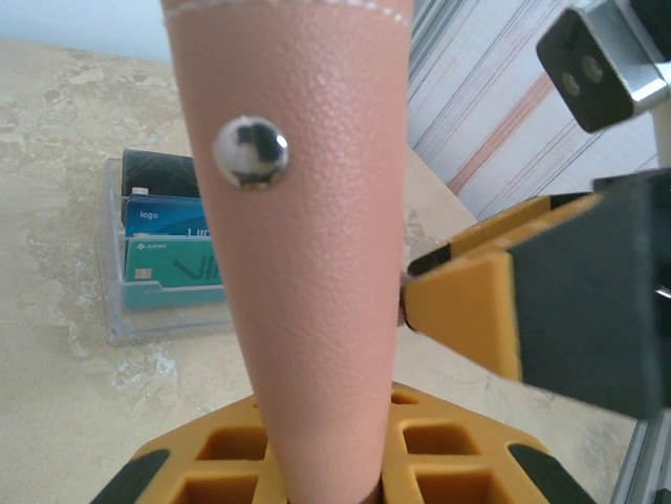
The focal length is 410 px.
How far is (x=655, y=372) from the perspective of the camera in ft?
0.307

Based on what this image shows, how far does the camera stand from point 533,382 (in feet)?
0.339

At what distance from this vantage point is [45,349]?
25.1 cm

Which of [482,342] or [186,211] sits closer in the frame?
[482,342]

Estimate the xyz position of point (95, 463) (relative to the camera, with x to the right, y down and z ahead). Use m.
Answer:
(-0.132, 0.120, 0.226)

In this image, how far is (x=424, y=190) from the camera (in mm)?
668

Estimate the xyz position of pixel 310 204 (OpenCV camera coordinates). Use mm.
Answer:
(-2, -4, 38)

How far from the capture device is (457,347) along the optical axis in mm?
115

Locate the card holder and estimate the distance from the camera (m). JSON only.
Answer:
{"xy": [304, 263], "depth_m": 0.039}

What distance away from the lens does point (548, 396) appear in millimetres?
470

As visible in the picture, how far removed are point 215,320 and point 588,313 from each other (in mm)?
276

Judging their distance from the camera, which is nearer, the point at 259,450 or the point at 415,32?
the point at 259,450

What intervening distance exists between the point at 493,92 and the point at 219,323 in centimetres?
63.2

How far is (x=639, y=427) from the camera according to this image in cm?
52.2

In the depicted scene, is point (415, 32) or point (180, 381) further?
point (415, 32)

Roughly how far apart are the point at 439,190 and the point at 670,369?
24.53 inches

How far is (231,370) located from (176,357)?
0.040 meters

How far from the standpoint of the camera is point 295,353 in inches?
1.67
